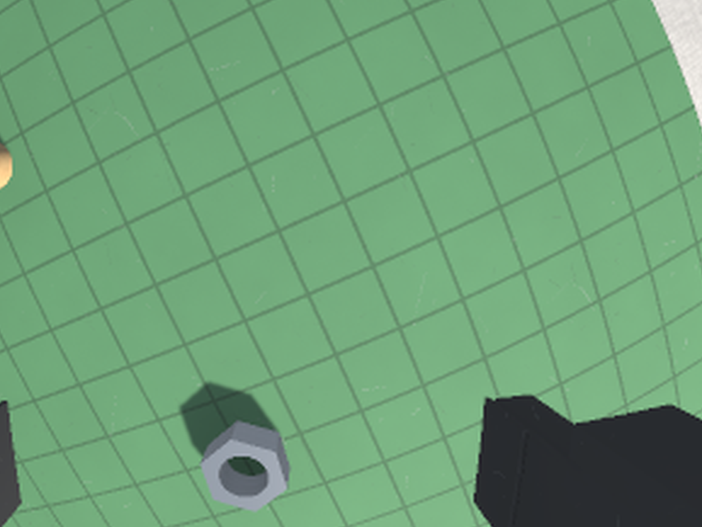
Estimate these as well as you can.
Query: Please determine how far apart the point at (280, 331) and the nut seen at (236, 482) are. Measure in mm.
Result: About 85 millimetres
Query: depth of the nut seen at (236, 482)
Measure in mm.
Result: About 276 millimetres
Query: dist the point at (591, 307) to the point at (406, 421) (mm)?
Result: About 109 millimetres
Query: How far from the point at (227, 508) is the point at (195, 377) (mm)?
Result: About 82 millimetres
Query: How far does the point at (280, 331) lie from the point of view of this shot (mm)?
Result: About 270 millimetres
